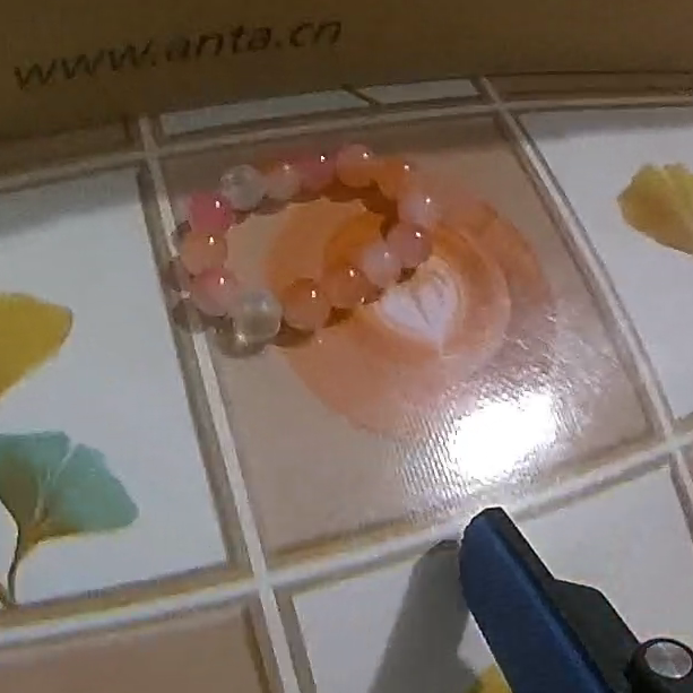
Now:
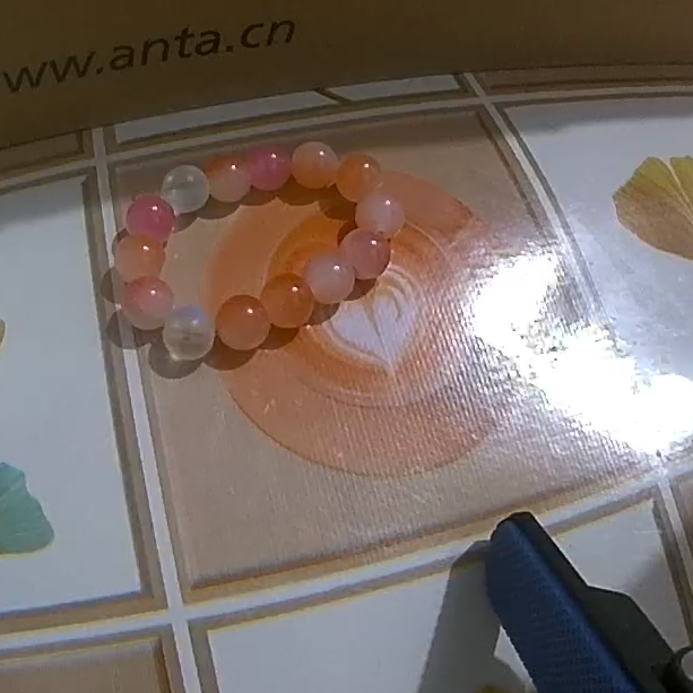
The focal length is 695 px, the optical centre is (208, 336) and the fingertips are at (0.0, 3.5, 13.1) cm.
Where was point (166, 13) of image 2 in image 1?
[225, 8]
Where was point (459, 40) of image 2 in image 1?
[483, 46]
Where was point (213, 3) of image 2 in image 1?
[269, 2]
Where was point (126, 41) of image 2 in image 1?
[183, 33]
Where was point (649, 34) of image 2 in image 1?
[646, 48]
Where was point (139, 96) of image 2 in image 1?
[188, 88]
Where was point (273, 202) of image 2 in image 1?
[320, 199]
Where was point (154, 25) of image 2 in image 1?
[212, 20]
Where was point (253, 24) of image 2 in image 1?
[303, 23]
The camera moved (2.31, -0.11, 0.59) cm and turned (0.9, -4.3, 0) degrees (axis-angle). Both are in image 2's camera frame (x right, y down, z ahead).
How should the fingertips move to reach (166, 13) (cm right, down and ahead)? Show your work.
In image 1: (225, 8)
Lens distortion: large, but it mostly cancels out here
Without the rotation = (225, 8) rotated by (-0.9, 4.3, 0) degrees = (277, 20)
Parallax in x = 277 - 166 = 111 px
Pixels from centre = 277 - 208 = 69 px
Depth = (focal length * move right - pixels from centre * move ahead) / parallax = (695 * 2.31 - 69 * 0.59) / 111 = (1605.45 - 40.71) / 111 = 1564.74 / 111 = 14.1 cm
Right of the camera ≈ -0.9 cm
Down from the camera ≈ -7.1 cm
From the fingertips = (right, down, depth) - fingertips = (-0.9, -7.1, 14.1) - (0.0, 3.5, 13.1) = (-0.9, -10.6, 1.0) cm
If I closed now, would that point be between the fingertips? no
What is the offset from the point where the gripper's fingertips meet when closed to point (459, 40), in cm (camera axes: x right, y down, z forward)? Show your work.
In image 1: (483, 46)
Lens distortion: too large to triangulate
Estimated depth ≈ 15.4 cm
Right of the camera ≈ 6.3 cm
Down from the camera ≈ -7.4 cm
From the fingertips = (right, down, depth) - fingertips = (6.3, -7.4, 15.4) - (0.0, 3.5, 13.1) = (6.3, -10.9, 2.3) cm
If I closed now, would that point be between the fingertips? no
